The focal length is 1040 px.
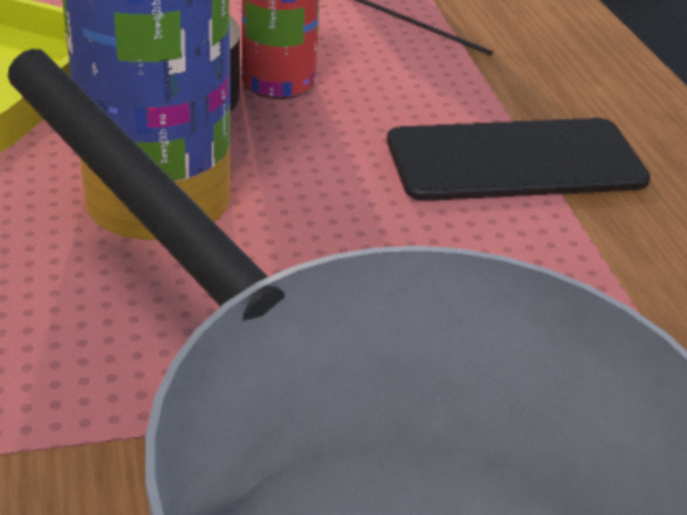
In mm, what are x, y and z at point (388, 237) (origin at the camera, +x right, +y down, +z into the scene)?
(26, -12, 609)

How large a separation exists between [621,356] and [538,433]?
0.218 ft

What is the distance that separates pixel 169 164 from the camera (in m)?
0.563

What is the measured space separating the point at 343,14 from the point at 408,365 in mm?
447

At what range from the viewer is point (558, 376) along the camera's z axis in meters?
0.436

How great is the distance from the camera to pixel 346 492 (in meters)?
0.462

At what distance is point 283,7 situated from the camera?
675 millimetres

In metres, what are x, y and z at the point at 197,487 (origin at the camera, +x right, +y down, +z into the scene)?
(-0.058, 0.091, 0.412)

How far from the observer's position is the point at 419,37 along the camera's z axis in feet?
2.651

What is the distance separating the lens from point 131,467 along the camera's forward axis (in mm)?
469

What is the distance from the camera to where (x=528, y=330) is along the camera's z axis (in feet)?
1.417

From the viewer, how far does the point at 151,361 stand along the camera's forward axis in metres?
0.519

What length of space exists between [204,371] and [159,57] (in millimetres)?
201

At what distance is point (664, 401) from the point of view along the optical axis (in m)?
0.396

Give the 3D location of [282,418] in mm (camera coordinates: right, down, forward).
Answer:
(-27, 69, 449)
